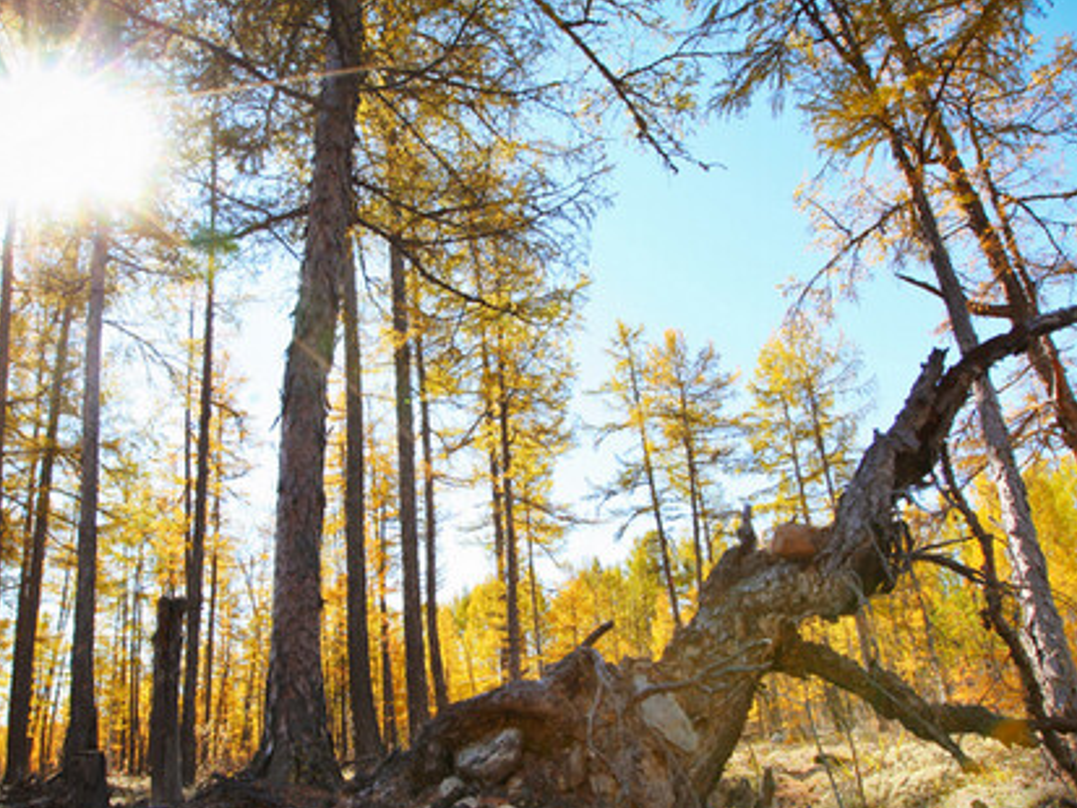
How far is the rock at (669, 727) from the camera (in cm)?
290.8
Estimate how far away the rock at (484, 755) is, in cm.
234.8
